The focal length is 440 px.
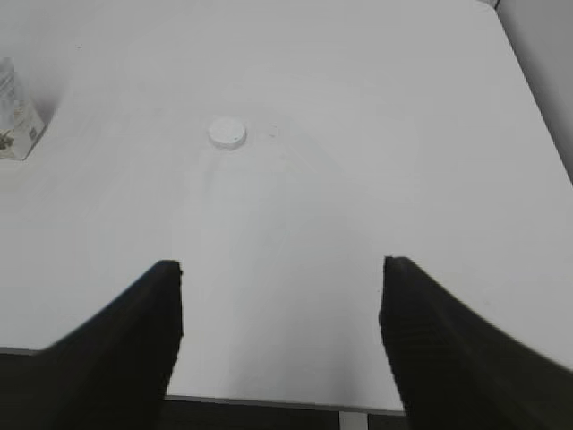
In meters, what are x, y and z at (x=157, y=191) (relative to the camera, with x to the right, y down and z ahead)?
(-0.127, -0.007, 0.425)

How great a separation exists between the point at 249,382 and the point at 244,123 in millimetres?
274

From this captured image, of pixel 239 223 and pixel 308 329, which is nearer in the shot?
pixel 308 329

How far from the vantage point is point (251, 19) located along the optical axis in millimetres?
608

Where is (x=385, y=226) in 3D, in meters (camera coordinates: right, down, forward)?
(0.092, 0.026, 0.419)

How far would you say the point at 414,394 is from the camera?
99 millimetres

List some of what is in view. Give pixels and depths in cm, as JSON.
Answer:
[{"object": "pink-red fruit label", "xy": [16, 121], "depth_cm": 41.6}]

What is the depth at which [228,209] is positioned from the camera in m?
0.418

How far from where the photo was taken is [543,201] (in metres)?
0.450

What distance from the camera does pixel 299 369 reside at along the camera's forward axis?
33.5 cm

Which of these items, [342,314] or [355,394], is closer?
[355,394]

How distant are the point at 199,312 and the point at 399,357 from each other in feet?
0.898

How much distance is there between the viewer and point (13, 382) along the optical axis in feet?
0.220

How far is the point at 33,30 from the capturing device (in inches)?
22.03

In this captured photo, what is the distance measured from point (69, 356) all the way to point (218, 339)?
282mm

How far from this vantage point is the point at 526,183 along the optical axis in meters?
0.464

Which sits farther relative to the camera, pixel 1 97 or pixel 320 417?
pixel 1 97

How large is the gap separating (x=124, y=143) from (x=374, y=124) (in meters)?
0.273
